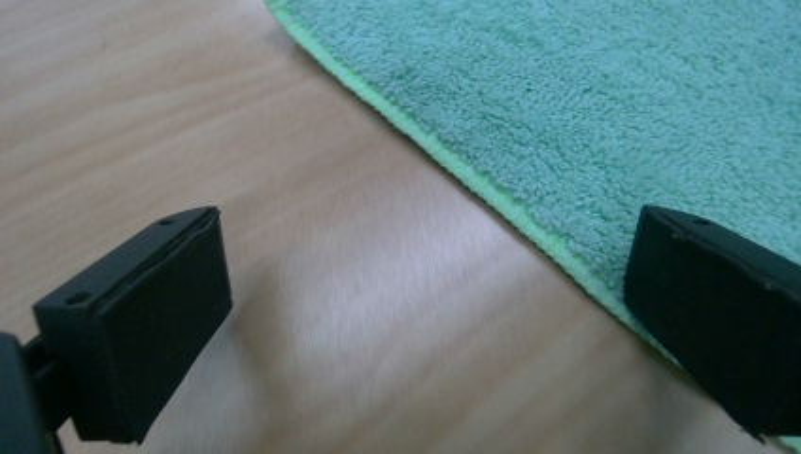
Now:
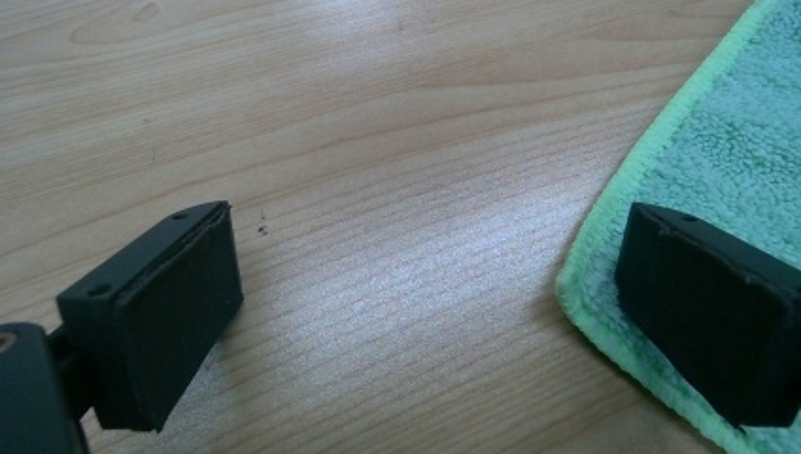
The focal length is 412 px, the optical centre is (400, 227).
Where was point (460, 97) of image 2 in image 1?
[152, 104]
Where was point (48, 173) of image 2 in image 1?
out of view
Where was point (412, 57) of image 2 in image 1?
[112, 74]
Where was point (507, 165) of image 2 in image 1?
[186, 161]
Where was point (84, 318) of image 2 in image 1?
on the gripper
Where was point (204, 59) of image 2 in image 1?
out of view
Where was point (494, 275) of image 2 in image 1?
hidden
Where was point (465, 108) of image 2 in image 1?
[155, 114]
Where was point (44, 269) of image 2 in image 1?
out of view
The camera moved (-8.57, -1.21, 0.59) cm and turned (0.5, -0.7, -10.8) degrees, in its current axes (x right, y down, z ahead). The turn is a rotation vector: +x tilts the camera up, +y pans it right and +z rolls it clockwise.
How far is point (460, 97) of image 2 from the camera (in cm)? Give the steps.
Match in image 1: (152, 104)
Lens distortion: small
With the camera's turn undone = (152, 104) rotated by (-0.5, 0.7, 10.8) degrees = (186, 65)
Disparity in x = 186 - 460 = -274 px
Pixels from centre = 186 - 400 = -214 px
Depth = (focal length * move right - pixels from centre * move ahead) / disparity = (412 * (-8.57) - (-214) * 0.59) / (-274) = (-3530.84 - (-126.26)) / (-274) = -3404.58 / (-274) = 12.4 cm
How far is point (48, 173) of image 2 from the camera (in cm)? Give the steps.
Match in image 1: out of view, so can't triangulate
Estimated depth ≈ 11.1 cm
